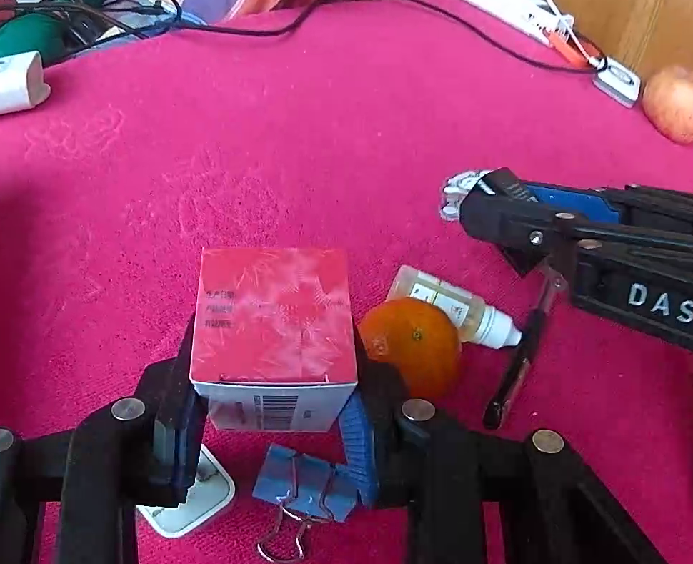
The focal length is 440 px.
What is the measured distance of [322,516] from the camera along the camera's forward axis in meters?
0.130

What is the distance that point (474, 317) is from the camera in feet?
0.586

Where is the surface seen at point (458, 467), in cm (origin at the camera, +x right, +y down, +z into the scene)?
(2.1, 3.3, 7.1)

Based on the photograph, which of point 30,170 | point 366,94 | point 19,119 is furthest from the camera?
point 366,94

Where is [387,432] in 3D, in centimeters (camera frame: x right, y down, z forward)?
(0.9, 2.9, 8.2)

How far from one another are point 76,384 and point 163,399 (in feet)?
0.287

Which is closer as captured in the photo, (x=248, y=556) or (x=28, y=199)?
(x=248, y=556)

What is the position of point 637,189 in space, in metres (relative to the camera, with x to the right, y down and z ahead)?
(0.143, -0.038, 0.175)

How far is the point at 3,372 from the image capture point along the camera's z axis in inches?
5.20

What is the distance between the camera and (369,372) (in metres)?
0.099

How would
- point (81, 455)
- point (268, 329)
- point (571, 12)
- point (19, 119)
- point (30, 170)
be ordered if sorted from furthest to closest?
1. point (571, 12)
2. point (19, 119)
3. point (30, 170)
4. point (268, 329)
5. point (81, 455)

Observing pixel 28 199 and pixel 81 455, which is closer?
pixel 81 455

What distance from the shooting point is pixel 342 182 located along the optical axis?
9.16 inches

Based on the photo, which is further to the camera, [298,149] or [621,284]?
[298,149]

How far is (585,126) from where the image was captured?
34.0cm

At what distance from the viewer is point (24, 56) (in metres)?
0.212

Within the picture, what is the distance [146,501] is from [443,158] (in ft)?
0.814

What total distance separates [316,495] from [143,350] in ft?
0.279

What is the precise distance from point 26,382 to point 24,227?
0.084 m

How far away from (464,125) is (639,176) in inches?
6.88

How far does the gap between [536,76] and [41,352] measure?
0.464 m

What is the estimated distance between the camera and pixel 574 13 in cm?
45.7

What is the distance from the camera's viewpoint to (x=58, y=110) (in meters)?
0.226
